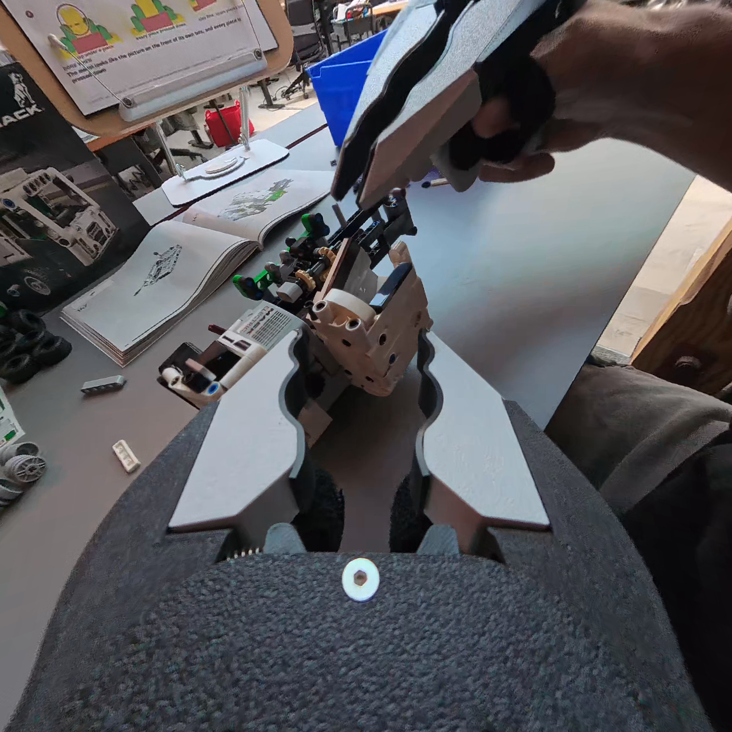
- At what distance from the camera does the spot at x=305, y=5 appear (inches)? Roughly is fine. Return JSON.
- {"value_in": 137}
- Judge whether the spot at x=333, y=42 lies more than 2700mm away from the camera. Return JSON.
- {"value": true}
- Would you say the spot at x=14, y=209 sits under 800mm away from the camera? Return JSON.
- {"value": true}
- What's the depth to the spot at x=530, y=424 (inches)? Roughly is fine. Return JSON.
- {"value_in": 3}
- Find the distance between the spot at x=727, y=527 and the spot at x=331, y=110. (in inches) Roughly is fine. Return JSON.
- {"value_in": 24}
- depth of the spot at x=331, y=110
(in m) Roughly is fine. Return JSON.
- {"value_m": 0.48}
